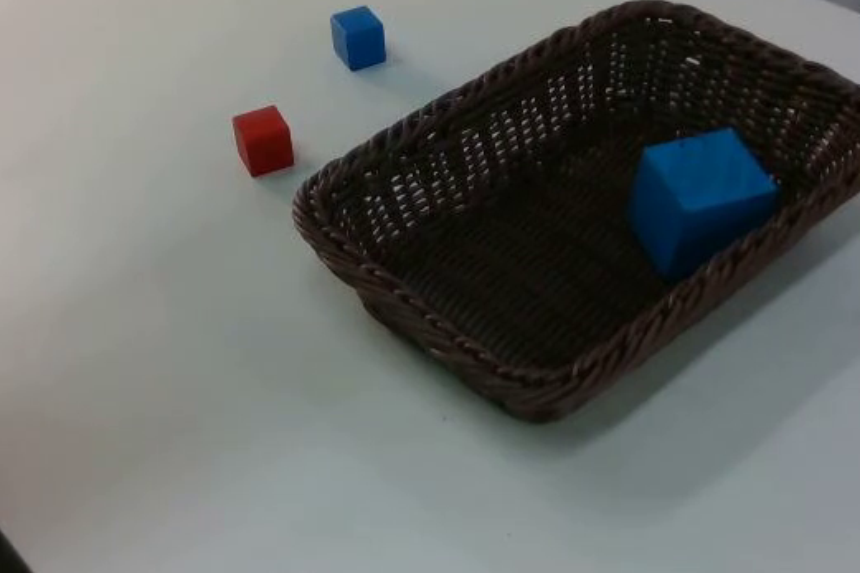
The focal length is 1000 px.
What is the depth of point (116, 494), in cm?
47.6
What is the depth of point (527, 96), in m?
0.580
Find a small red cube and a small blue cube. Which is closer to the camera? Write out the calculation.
Small red cube: pixel (263, 134), depth ~ 61.8 cm
Small blue cube: pixel (704, 192), depth ~ 49.8 cm
Depths: 49.8 < 61.8
Closer: small blue cube
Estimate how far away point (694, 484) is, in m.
0.460
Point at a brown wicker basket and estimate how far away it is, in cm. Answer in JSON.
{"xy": [472, 223], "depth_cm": 57.6}
